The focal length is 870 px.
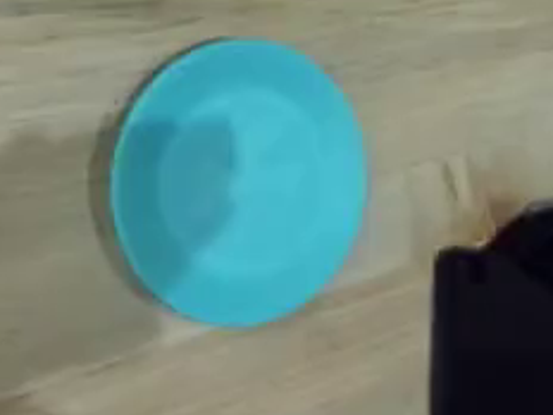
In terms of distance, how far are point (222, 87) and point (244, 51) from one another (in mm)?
17

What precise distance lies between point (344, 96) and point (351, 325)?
0.10 metres

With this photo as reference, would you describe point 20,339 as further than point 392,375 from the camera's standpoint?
No

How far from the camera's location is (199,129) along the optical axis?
34.4 cm

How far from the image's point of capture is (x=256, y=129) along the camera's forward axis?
35.7 centimetres

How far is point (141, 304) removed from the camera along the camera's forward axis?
1.128ft

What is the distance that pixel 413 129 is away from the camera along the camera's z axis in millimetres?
408

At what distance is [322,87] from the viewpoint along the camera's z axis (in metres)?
0.37

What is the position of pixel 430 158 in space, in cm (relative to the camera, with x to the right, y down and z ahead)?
(7.5, -2.4, 41.5)

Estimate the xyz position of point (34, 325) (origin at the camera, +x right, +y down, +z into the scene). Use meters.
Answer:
(-0.082, 0.040, 0.324)

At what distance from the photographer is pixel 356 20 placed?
38.5cm

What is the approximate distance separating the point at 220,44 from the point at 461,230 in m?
0.16

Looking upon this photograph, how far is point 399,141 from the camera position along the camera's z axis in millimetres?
404

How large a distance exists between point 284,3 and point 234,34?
0.091ft

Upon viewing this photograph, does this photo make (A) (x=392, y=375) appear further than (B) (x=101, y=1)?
Yes

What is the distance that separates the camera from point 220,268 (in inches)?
13.96

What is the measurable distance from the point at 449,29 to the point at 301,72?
0.10m

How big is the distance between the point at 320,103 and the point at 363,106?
0.096ft

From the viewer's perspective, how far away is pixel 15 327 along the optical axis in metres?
0.32

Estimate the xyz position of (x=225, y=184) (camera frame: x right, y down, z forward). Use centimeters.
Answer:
(-1.9, -0.9, 35.3)
